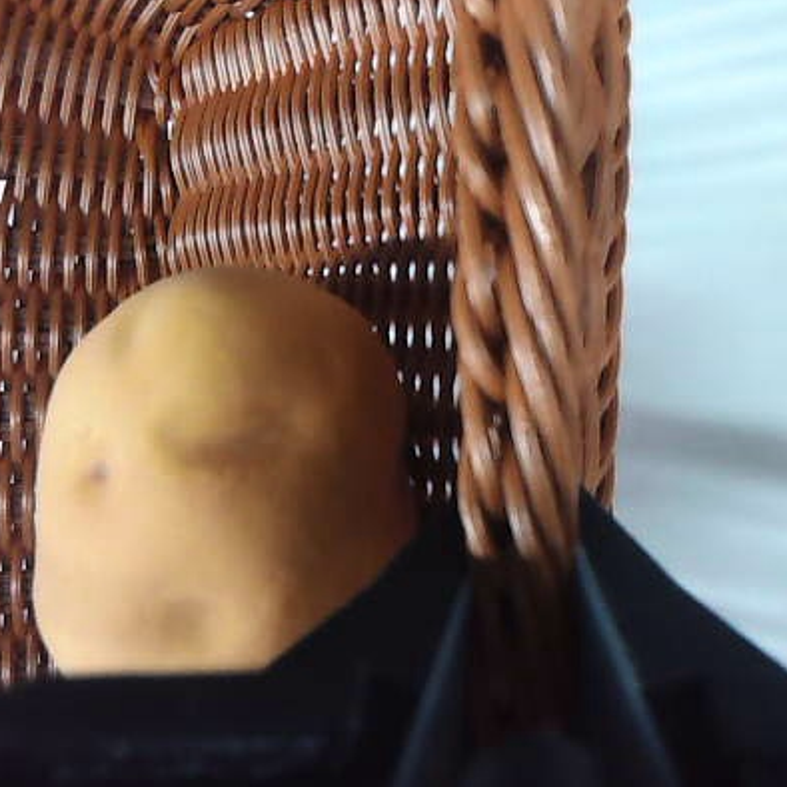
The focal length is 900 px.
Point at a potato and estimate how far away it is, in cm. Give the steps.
Location: (218, 470)
Edges: (39, 476), (404, 465)
Size in pixels = √((404 - 39)² + (476 - 465)²) = 365 px
Physical size ≈ 6.2 cm
Depth = focal length · physical size / size in pixels = 900 · 6.2 / 365 = 15.3 cm
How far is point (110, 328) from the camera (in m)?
0.158
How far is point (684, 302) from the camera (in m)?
0.255
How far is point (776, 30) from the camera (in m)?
0.248
